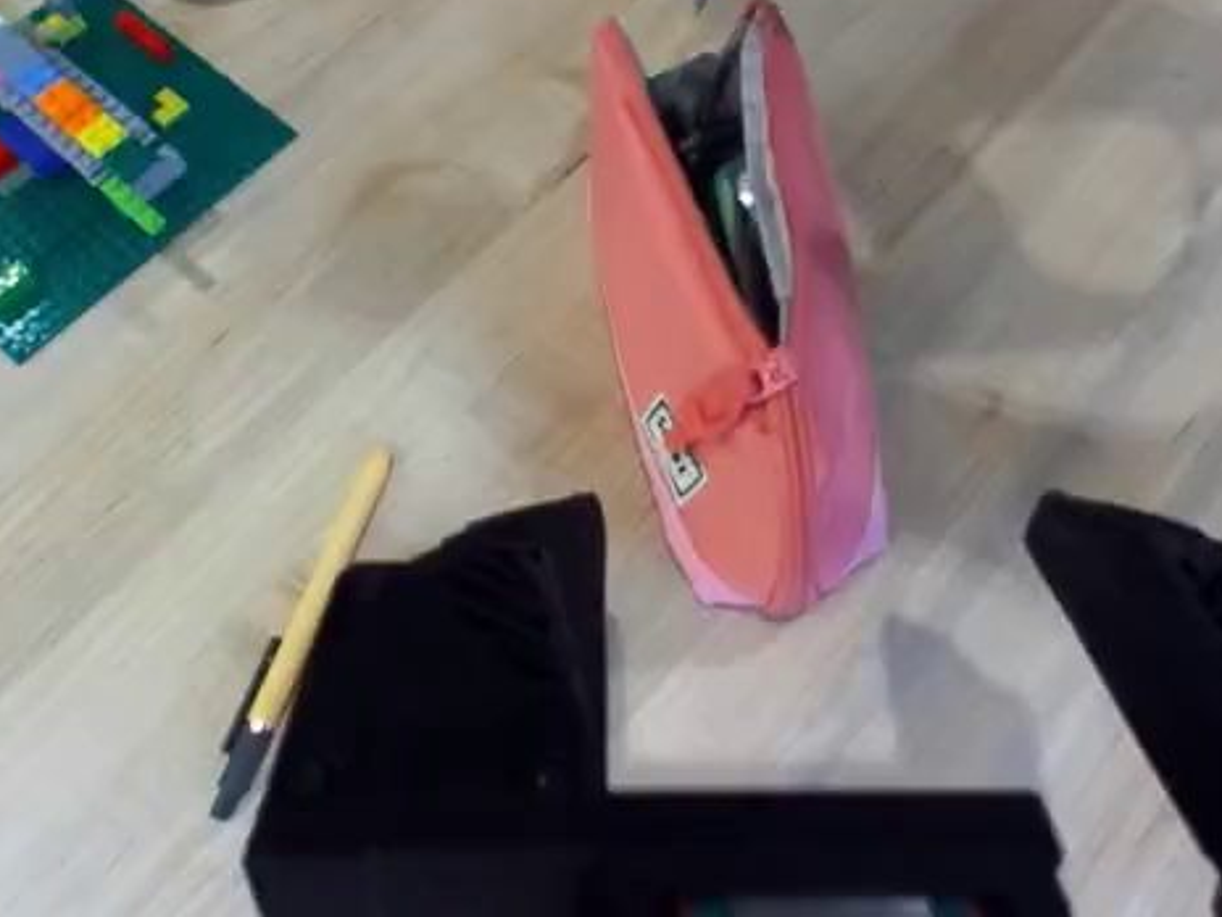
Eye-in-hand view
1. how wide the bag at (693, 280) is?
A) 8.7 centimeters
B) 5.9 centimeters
A
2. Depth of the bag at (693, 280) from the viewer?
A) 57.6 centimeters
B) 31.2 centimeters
B
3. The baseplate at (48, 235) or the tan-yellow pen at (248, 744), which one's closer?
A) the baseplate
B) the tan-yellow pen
B
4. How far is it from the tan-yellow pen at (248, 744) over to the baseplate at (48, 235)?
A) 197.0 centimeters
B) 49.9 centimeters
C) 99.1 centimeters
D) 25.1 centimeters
D
